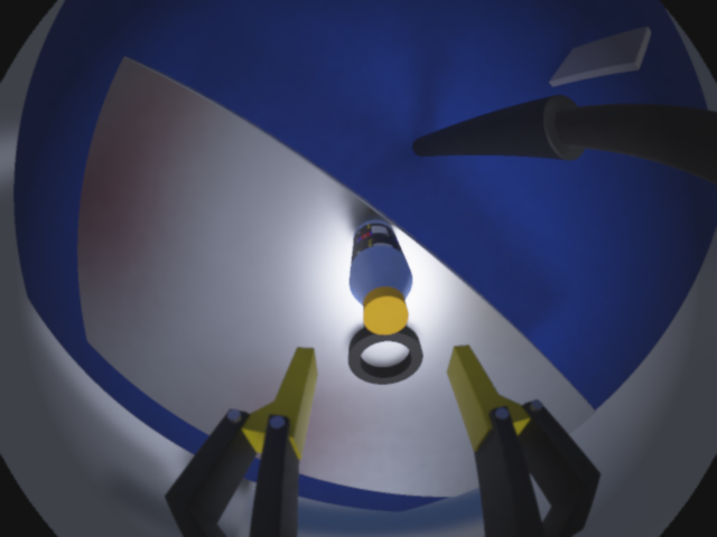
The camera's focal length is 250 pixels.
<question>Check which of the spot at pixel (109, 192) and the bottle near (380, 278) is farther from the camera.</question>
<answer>the spot at pixel (109, 192)</answer>
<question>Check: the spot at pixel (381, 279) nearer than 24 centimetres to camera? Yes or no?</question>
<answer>yes</answer>
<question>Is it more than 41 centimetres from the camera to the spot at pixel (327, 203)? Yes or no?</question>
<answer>no</answer>
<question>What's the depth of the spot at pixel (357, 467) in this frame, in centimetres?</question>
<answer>57.1 centimetres</answer>
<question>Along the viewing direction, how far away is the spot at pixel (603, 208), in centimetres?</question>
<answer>103.7 centimetres</answer>
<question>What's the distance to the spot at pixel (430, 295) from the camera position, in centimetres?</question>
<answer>32.5 centimetres</answer>
